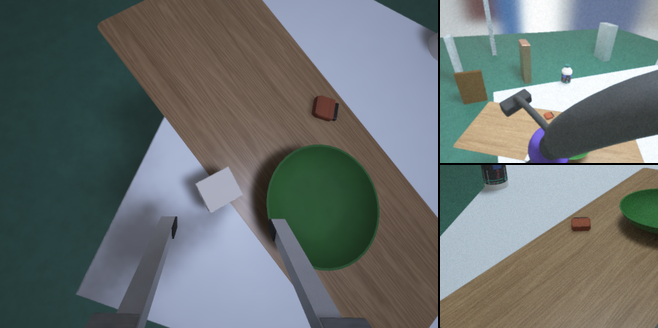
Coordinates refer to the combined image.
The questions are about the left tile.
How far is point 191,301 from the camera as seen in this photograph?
241 millimetres

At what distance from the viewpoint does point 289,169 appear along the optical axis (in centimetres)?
27.0

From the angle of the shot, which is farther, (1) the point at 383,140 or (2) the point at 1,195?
(2) the point at 1,195

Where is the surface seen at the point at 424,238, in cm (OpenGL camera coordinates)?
(32.6, -11.8, -30.6)

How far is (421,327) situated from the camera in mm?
287

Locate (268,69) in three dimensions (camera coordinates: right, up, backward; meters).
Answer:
(0.080, 0.155, -0.298)

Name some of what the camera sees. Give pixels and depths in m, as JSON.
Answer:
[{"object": "bowl", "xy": [325, 204], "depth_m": 0.281}, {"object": "plug", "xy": [325, 108], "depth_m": 0.292}, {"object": "block", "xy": [218, 190], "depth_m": 0.212}]

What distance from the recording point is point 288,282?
0.264 m

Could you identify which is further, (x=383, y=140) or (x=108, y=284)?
(x=383, y=140)

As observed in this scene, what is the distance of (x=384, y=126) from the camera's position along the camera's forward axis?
32.0 cm

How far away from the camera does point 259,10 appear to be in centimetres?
30.9

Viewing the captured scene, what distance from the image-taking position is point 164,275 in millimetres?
239

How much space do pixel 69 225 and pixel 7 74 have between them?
2.751ft

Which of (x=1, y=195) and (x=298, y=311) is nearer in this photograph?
(x=298, y=311)

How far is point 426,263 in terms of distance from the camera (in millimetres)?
301

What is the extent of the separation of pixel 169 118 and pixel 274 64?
0.192 m

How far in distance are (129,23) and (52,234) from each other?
1031 millimetres

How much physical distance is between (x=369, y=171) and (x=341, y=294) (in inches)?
7.46
